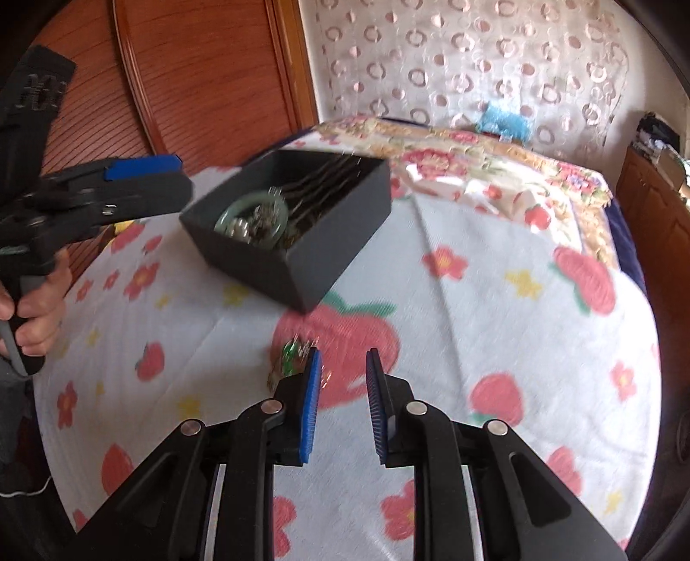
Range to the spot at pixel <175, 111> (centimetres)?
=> 61.6
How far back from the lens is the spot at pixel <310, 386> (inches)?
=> 3.6
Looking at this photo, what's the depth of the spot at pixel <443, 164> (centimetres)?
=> 86.4
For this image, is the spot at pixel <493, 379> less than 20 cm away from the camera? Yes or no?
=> yes
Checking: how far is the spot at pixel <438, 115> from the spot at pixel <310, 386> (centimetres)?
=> 206.1
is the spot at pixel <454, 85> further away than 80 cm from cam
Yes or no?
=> yes
